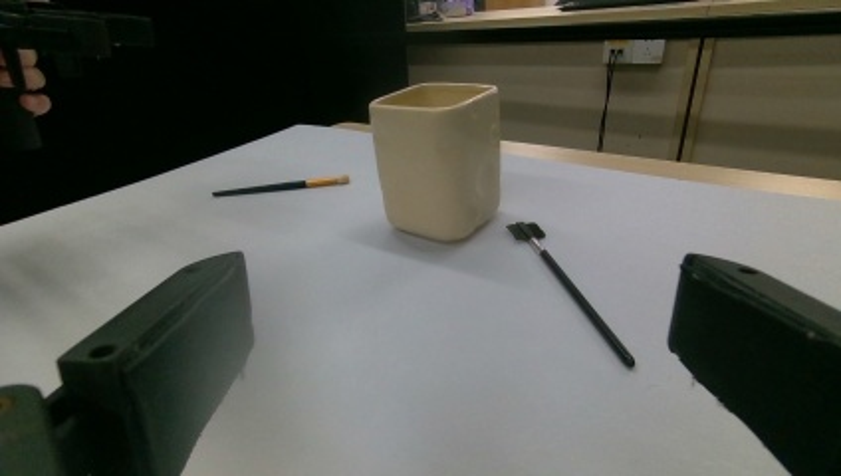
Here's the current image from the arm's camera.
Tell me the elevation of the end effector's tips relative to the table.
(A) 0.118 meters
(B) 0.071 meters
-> A
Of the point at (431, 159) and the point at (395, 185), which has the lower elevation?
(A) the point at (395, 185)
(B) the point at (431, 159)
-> A
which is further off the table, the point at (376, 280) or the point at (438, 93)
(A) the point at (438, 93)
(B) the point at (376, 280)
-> A
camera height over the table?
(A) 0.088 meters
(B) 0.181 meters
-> B
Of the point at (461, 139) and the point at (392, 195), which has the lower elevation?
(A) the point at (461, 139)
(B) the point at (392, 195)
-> B
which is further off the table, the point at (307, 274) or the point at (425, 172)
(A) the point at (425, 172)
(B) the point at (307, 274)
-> A
